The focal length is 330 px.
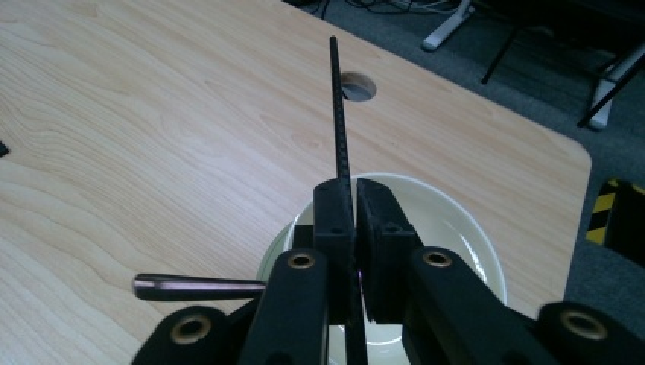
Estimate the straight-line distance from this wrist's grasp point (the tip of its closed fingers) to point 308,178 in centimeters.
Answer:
17.9

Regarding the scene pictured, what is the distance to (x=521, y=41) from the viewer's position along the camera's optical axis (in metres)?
1.67

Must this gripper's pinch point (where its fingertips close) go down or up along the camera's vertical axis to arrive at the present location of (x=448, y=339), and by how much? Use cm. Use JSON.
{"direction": "down", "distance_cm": 1.9}

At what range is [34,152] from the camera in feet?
0.90

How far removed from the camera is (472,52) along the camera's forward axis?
1559 mm

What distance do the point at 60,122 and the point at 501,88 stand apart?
1572 millimetres

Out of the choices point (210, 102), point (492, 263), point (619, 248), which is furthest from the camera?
point (619, 248)

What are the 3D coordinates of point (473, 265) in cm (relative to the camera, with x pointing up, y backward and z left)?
(-5.0, -19.7, -9.1)

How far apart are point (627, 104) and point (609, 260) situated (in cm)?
89.4

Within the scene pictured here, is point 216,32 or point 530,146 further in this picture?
point 216,32

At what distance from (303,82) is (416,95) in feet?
0.41

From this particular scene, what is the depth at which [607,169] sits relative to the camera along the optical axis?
123.7cm

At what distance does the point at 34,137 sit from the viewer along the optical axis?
0.28 m

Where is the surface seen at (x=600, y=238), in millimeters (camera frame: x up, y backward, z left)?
(-178, -1048, -889)

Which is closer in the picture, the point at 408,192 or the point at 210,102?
the point at 408,192

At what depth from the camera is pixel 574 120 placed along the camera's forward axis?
1.37 metres

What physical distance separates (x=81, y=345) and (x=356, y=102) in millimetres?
300

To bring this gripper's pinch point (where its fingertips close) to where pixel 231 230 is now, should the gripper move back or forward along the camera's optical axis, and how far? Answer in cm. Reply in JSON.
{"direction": "forward", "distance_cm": 14.2}

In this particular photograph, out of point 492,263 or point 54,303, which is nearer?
point 492,263

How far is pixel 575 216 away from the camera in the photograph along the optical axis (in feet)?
0.97

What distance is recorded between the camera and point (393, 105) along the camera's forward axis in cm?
35.4

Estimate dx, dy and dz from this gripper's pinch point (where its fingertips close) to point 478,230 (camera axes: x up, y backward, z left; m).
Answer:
(-0.022, -0.082, -0.083)

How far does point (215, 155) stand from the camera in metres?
0.29

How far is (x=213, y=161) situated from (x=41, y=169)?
0.13m

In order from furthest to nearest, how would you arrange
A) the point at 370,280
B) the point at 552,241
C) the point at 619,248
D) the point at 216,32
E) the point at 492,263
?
the point at 619,248 → the point at 216,32 → the point at 552,241 → the point at 492,263 → the point at 370,280

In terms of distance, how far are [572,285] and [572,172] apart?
0.85 meters

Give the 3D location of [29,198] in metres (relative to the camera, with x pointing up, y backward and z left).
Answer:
(-0.012, -0.250, 0.223)
